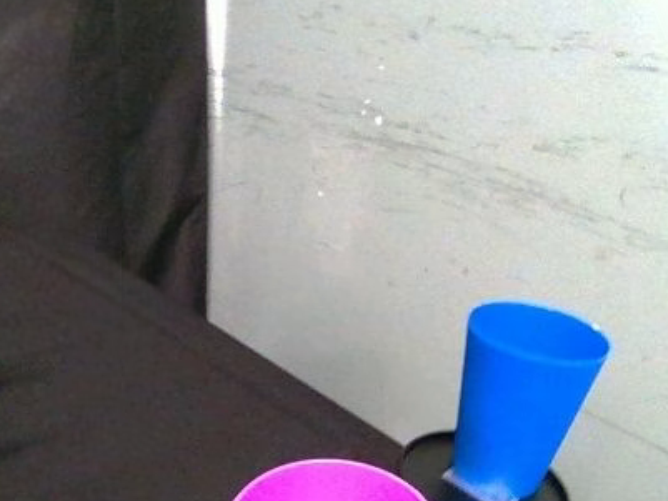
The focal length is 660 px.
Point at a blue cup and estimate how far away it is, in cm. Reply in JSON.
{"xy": [535, 358], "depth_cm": 27.5}
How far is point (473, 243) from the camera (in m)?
0.72
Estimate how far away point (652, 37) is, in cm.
54.3
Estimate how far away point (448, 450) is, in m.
0.35
